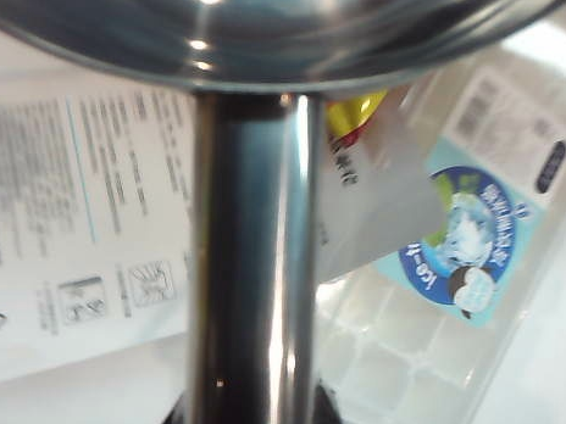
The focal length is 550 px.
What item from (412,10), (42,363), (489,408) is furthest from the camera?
(489,408)

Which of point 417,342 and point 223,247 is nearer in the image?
point 223,247

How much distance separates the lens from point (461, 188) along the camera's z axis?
0.241m

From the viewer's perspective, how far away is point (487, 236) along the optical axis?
0.820 ft

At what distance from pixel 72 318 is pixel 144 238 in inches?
1.39

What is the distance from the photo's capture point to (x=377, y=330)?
0.240 metres

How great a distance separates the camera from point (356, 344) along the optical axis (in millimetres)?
238

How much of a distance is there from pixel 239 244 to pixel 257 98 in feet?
0.065

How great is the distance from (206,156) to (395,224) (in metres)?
0.134

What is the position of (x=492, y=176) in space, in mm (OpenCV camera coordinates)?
(94, -16, 245)

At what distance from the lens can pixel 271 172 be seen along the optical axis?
0.244 feet

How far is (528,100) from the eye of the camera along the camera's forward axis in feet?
0.800

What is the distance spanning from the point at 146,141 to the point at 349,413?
0.464 feet

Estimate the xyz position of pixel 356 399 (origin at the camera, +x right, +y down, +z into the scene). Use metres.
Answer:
(0.032, 0.080, 0.242)

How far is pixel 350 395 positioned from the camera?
24.1cm

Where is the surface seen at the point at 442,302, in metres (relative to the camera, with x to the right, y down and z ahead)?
(0.071, 0.041, 0.248)

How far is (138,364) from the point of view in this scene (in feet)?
0.800

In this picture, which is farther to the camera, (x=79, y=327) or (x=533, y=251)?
(x=533, y=251)

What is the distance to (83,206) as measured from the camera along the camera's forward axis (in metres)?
0.201

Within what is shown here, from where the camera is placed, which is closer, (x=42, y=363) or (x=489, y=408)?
(x=42, y=363)

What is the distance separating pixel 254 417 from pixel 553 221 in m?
0.228

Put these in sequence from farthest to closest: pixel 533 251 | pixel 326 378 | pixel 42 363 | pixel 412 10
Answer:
1. pixel 533 251
2. pixel 326 378
3. pixel 42 363
4. pixel 412 10

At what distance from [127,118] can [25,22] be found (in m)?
0.107
